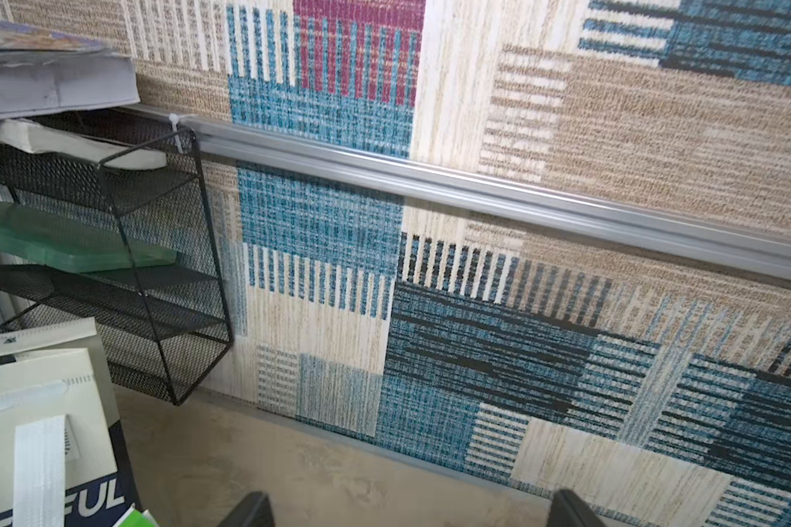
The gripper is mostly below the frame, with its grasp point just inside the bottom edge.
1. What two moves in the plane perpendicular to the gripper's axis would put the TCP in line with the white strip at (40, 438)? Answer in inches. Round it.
In the tool frame, pointing the fingers straight at the white strip at (40, 438) calls for a shift of 10 inches to the left and 4 inches down.
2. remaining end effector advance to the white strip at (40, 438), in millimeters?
126 millimeters in the pointing direction.
